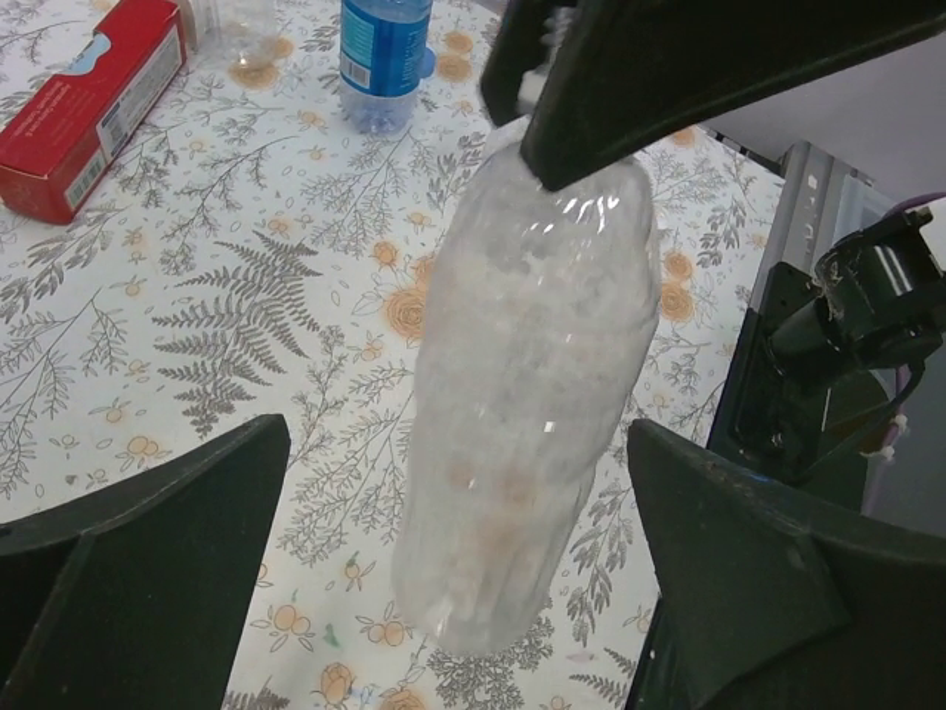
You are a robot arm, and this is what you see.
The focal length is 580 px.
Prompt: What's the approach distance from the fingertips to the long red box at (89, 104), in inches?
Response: 11.4 inches

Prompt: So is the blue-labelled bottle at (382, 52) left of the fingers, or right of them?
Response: Left

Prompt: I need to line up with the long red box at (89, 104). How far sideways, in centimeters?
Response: Left: 24.6 centimeters

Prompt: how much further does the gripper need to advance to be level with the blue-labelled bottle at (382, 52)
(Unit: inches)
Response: 13.9 inches

